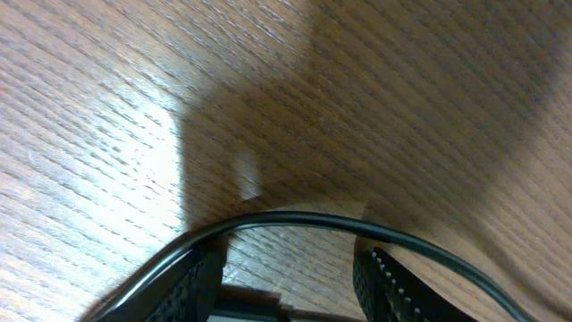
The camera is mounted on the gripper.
Given the surface at (515, 236) and the surface at (356, 94), return the one closer to the camera.
the surface at (356, 94)
Next, the distance between the surface at (515, 236) and the surface at (356, 94). Use centimeters.
7.9 centimetres
In this picture, how far from the camera is the surface at (85, 144)? Use centimeters.
8.0 centimetres
